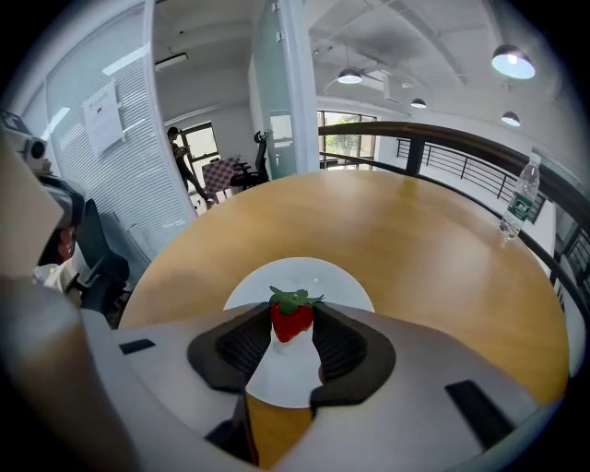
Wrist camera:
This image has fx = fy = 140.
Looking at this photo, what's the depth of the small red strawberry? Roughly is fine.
10 centimetres or so.

